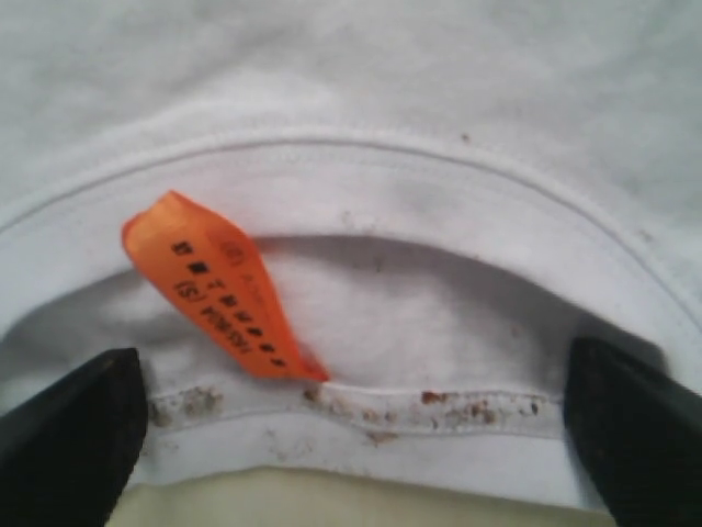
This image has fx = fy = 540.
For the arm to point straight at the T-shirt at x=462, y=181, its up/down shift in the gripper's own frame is 44 millimeters up.
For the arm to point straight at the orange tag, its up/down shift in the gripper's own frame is 32 millimeters up.
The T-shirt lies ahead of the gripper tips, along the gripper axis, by 9 millimeters.
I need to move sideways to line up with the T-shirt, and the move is 22 millimeters right.
